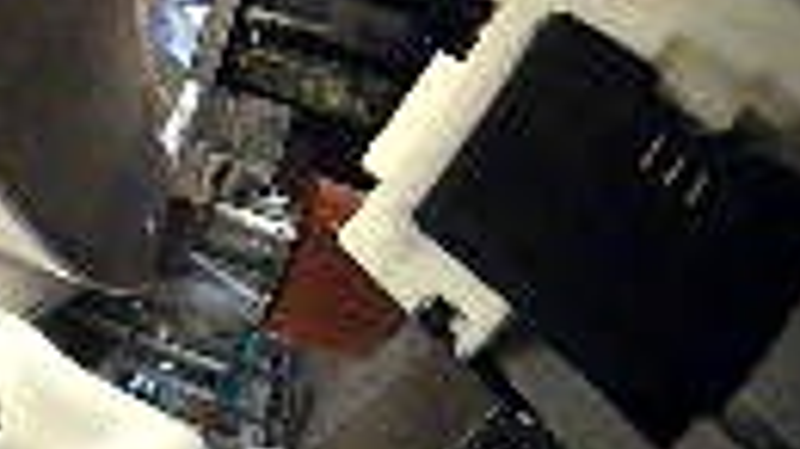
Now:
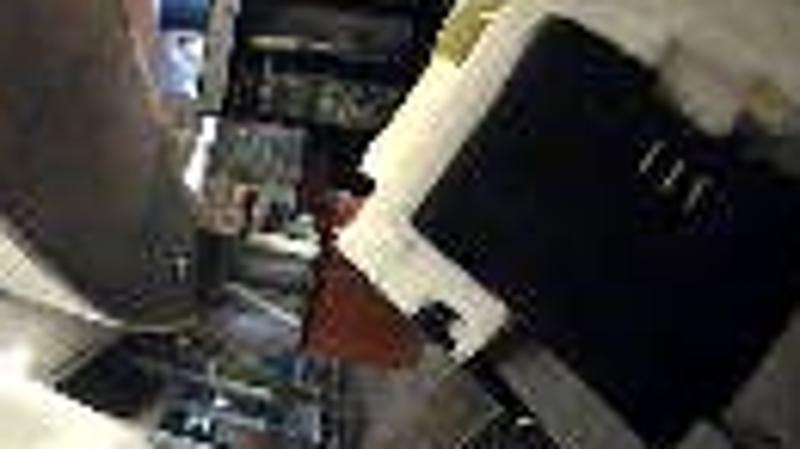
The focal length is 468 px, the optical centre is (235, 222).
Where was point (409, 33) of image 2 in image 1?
[412, 27]
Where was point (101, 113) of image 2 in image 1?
[92, 69]
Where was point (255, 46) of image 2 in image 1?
[253, 18]
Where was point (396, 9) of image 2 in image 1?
[401, 1]
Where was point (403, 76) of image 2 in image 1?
[404, 70]
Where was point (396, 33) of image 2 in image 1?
[400, 26]
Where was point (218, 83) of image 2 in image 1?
[213, 52]
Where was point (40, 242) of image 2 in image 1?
[19, 196]
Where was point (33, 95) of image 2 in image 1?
[28, 42]
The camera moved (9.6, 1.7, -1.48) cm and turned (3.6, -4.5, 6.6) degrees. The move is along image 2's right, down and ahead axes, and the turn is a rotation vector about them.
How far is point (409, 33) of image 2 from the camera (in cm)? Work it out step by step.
Match in image 1: (412, 27)
Lens distortion: too large to triangulate
Depth ≈ 321.8 cm
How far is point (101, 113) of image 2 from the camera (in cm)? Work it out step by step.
Match in image 1: (92, 69)
Lens distortion: too large to triangulate
Depth ≈ 292.8 cm
